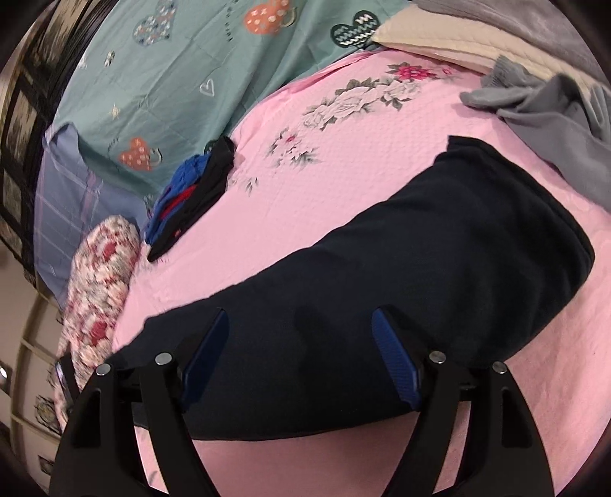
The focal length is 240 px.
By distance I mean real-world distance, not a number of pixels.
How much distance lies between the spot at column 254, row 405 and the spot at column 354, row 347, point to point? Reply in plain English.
~8 cm

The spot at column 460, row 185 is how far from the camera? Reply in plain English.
Approximately 12 cm.

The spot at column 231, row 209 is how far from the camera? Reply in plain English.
37 cm, roughly.

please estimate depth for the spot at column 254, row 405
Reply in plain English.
I'd estimate 12 cm.

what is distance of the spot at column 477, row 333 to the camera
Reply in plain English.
Depth: 8 cm.

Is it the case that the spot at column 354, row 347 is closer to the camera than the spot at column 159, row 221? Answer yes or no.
yes

